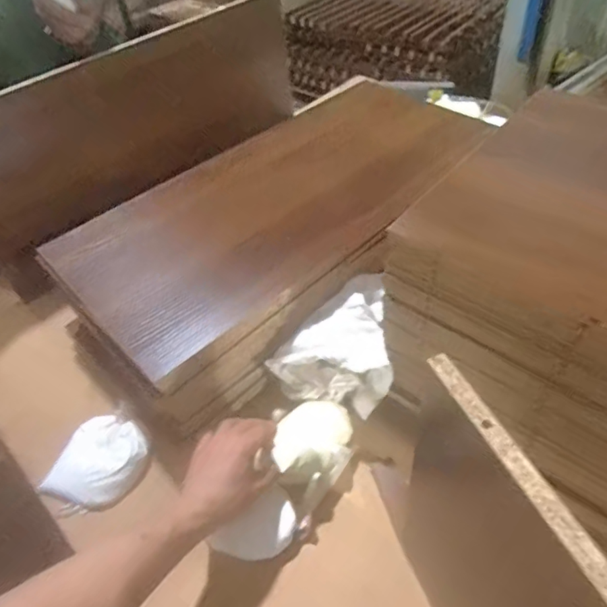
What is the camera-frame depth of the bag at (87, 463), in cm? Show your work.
Opposite edges: (132, 420), (72, 510)
Actual span parallel to the image plane: about 14.3 cm
Span in the image = sqrt((132 - 72)^2 + (510 - 420)^2) = 108 px
Focal length: about 490 px
Depth = focal length * actual span / span in the image = 490 * 14.3 / 108 = 64.9 cm
